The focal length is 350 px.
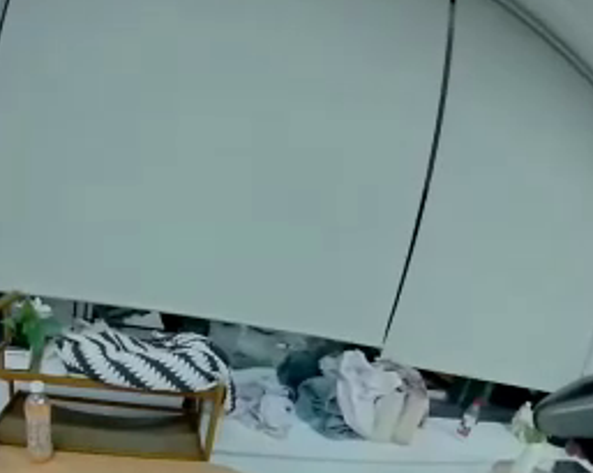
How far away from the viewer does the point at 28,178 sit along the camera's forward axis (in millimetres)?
1085

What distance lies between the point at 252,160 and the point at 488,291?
1.307 metres

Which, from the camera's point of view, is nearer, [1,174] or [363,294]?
[1,174]

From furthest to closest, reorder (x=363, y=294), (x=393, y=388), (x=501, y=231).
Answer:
1. (x=501, y=231)
2. (x=363, y=294)
3. (x=393, y=388)

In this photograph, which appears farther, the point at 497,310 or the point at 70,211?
the point at 497,310

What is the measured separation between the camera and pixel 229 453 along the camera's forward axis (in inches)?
44.76

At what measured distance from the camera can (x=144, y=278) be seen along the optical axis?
3.987ft

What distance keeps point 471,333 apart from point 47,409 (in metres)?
1.879

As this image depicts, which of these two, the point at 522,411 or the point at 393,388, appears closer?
the point at 393,388

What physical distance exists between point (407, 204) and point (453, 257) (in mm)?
353

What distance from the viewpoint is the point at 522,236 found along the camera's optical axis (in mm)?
1813

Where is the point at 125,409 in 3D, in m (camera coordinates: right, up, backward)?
(-0.585, -0.572, -0.997)

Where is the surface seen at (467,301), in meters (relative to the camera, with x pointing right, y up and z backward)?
(0.850, -0.273, -1.711)

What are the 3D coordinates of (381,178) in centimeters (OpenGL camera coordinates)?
(34.6, 24.0, -152.1)

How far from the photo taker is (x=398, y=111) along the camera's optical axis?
5.057 ft

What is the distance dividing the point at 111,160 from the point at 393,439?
5.275ft

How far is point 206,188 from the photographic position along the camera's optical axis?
129.0 centimetres

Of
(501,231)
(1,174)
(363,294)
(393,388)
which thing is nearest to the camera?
(1,174)

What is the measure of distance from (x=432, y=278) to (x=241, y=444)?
3.704 feet

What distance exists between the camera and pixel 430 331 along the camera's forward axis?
1.645 m

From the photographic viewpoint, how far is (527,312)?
1.863 m

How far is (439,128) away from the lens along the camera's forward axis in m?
1.620

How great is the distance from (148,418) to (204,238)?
68.9cm
